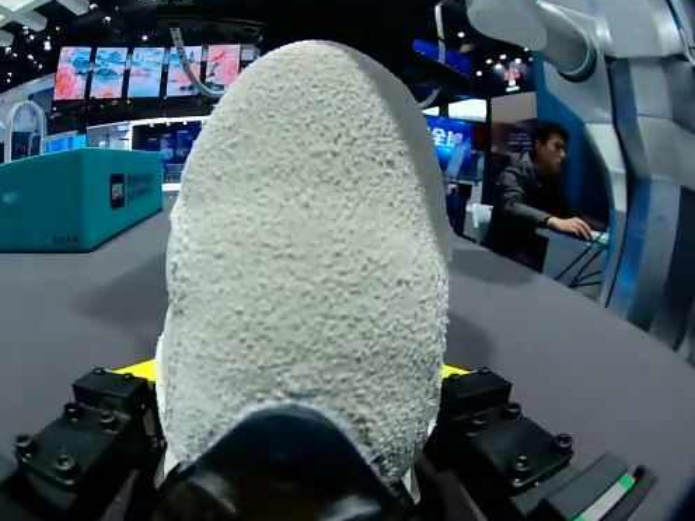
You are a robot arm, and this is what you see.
Is the spot at pixel (146,129) nearer to the point the photo was taken from than the spot at pixel (328,207)? True or false?
False
Determine the additional camera distance of the spot at pixel (88,128) over the spot at pixel (370,94). Round it.
About 3.3m
What is the true 3D distance from the spot at pixel (98,121) to the spot at pixel (201,374)? Round it.
About 5.9m
Which object, the spot at pixel (201,374) or the spot at pixel (95,55), has more distance to the camera?
The spot at pixel (95,55)
Any idea how far the spot at pixel (146,129) is from the spot at pixel (328,207)? Round it.
About 5.5m
